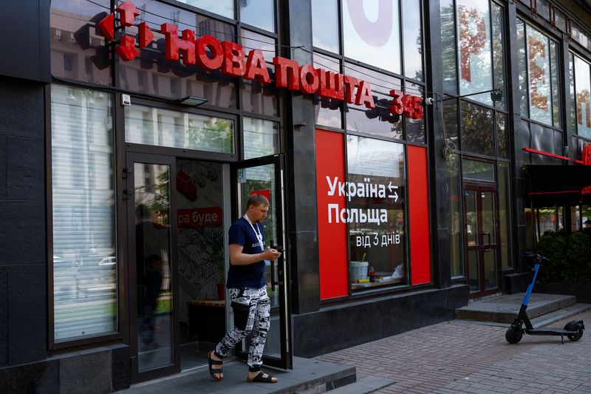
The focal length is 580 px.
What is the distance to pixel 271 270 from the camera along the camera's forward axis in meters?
6.80

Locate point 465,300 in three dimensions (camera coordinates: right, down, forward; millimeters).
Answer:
(3300, 2013, 11211)

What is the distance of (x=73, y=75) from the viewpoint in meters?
5.58

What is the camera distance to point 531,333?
8297 millimetres

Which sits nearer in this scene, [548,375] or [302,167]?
[548,375]

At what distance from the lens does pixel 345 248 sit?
878 cm

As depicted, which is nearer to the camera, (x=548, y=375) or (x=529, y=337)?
(x=548, y=375)

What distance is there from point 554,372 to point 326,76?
4851 mm

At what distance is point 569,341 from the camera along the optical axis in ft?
27.9

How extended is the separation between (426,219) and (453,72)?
135 inches

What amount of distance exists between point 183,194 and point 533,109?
10.5m

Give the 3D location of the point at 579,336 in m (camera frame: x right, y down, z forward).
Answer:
(4.16, 2.05, 8.44)

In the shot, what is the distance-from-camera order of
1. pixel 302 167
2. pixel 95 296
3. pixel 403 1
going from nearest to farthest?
1. pixel 95 296
2. pixel 302 167
3. pixel 403 1

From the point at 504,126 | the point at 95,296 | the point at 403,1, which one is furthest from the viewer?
the point at 504,126

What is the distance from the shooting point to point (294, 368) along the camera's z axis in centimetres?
640

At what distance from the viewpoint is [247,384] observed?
5.77 meters

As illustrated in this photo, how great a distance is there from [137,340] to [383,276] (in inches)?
189

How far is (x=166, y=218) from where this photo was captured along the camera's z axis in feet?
20.7

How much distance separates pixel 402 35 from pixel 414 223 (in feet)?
11.2

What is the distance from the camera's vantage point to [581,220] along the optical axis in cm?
1633

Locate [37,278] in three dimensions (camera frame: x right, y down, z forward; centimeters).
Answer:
(-229, 72, 511)

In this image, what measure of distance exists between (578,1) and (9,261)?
17276 mm
